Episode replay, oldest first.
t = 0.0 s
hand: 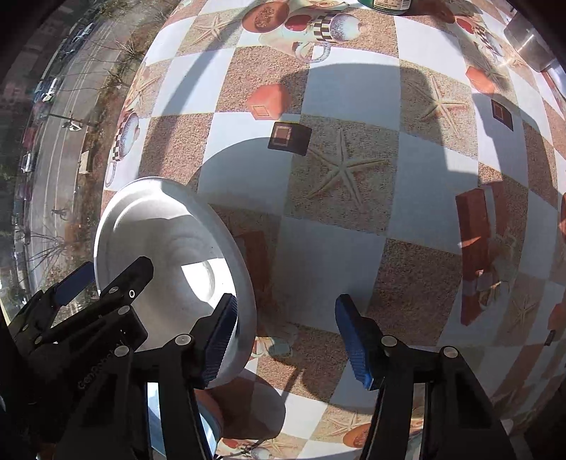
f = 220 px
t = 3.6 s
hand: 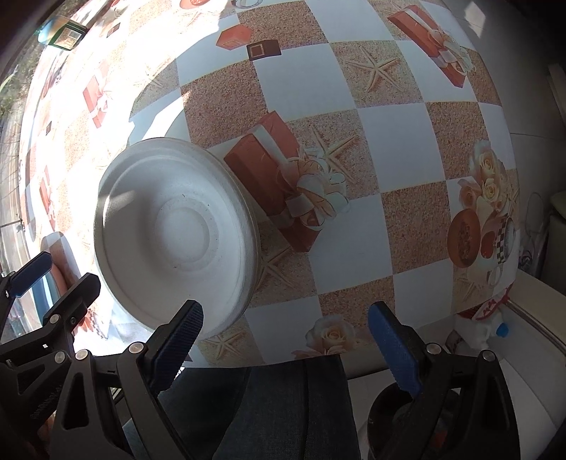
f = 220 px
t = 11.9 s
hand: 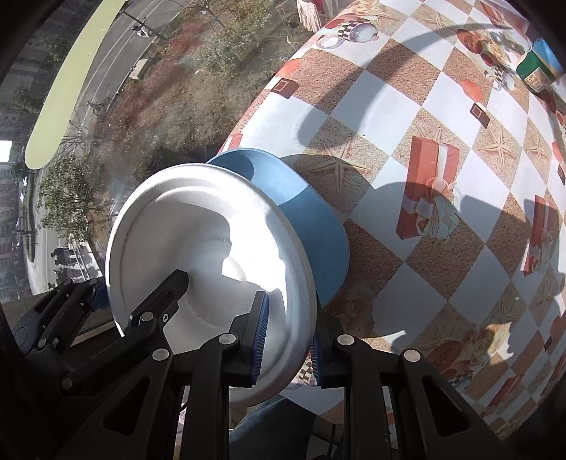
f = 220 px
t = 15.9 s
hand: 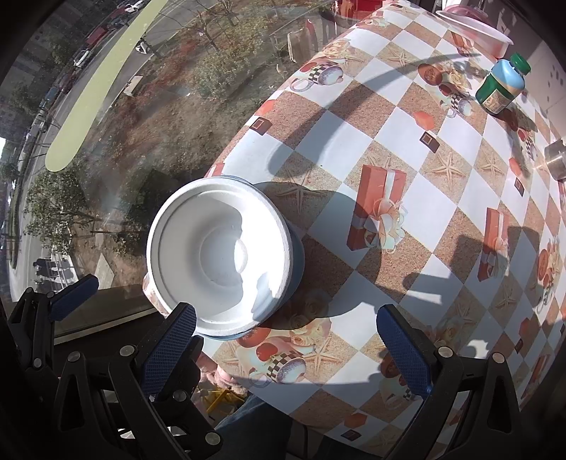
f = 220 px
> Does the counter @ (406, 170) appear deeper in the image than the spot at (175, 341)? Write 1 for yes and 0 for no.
1
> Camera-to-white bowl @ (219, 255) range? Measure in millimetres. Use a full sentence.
The photo places the white bowl @ (219, 255) at a depth of 184 millimeters.
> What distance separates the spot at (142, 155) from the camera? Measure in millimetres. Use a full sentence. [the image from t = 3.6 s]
Seen from the camera, the spot at (142, 155) lies at a depth of 116 millimeters.
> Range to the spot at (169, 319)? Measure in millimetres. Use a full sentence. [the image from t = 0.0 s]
From where the picture was taken, the spot at (169, 319) is about 139 millimeters away.
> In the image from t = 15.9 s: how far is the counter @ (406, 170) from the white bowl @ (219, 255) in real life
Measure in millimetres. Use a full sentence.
The white bowl @ (219, 255) and the counter @ (406, 170) are 191 millimeters apart.
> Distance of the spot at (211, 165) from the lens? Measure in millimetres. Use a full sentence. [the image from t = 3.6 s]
The camera is separated from the spot at (211, 165) by 115 millimeters.
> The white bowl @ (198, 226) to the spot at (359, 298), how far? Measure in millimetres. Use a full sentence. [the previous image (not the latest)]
The segment joining the white bowl @ (198, 226) and the spot at (359, 298) has a length of 126 millimeters.
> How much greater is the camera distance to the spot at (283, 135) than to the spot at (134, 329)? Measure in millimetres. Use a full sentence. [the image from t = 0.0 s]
With the spot at (134, 329) set to zero depth, the spot at (283, 135) sits at 34 millimeters.
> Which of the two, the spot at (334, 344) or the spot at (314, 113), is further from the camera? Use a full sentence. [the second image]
Of the spot at (334, 344) and the spot at (314, 113), the camera is farther from the spot at (334, 344).
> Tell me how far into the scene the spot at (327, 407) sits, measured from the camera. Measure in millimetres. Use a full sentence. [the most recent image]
The spot at (327, 407) has a depth from the camera of 180 millimeters.
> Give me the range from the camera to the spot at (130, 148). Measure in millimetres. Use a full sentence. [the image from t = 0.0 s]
The range from the camera to the spot at (130, 148) is 150 millimeters.
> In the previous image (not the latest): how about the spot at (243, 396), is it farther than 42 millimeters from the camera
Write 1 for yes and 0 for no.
1
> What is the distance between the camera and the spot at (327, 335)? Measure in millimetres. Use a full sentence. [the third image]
The camera sees the spot at (327, 335) at a depth of 82 millimeters.
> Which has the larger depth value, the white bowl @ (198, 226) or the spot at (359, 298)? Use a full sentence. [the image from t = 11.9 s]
As for the white bowl @ (198, 226) and the spot at (359, 298), the farther away is the spot at (359, 298).
